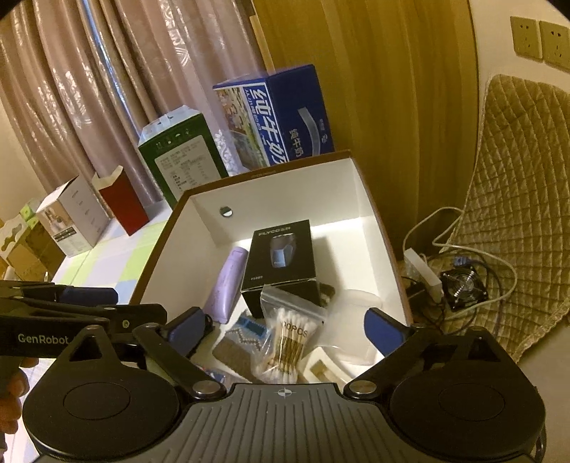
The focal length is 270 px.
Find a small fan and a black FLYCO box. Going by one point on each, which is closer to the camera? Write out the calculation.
Small fan: at (464, 288), depth ≈ 55.9 cm
Black FLYCO box: at (281, 261), depth ≈ 29.4 cm
Compare the depths: 29.4 < 55.9
Answer: black FLYCO box
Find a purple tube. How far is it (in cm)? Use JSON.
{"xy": [222, 299], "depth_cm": 34.3}
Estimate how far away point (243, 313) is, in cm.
30.8
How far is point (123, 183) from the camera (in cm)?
52.2
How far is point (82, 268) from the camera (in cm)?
55.4
